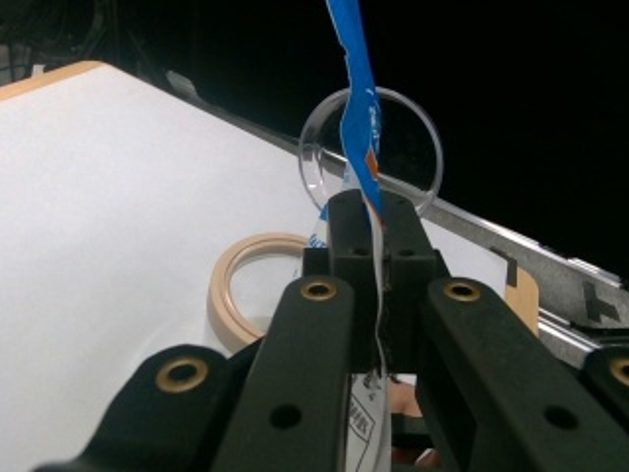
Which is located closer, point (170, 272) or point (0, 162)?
point (170, 272)

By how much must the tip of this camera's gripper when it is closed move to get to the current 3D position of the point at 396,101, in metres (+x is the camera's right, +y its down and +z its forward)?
(0.024, -0.069, 0.098)

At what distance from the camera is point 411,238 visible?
0.094m

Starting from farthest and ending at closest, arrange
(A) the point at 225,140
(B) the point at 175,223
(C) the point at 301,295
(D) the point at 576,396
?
(A) the point at 225,140, (B) the point at 175,223, (C) the point at 301,295, (D) the point at 576,396

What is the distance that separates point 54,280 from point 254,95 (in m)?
1.164

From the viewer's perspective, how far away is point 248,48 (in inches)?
50.04

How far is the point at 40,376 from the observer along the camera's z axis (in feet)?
0.827

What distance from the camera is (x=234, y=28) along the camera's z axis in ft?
4.124

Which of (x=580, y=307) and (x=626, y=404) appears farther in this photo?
(x=580, y=307)

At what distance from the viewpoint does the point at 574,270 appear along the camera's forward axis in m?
1.554

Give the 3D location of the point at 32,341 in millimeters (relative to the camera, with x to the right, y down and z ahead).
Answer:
(-170, 63, 265)

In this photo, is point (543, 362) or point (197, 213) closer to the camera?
point (543, 362)

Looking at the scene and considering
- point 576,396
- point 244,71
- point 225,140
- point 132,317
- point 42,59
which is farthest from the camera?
point 42,59

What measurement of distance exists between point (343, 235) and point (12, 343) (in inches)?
10.10

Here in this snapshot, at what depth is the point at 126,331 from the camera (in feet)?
0.931

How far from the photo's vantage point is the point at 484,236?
4.944ft

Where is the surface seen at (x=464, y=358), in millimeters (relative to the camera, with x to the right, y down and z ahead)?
(22, 18, 61)

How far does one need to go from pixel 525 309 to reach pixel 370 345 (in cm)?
37.7

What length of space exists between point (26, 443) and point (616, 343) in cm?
152.3

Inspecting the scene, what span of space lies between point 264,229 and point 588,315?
1423mm

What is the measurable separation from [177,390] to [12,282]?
29.2cm

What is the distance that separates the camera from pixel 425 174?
22.1 centimetres

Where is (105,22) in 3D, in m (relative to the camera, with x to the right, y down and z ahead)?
(-0.645, -0.660, 1.346)

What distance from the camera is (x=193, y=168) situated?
41.5 cm

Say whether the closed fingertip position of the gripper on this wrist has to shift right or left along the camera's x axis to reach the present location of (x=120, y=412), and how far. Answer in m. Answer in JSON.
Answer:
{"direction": "left", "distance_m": 0.040}

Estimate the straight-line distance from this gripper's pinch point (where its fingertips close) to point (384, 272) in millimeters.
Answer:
21

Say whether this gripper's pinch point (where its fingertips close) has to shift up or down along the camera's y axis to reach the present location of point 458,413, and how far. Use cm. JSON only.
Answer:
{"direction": "down", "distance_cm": 2.7}
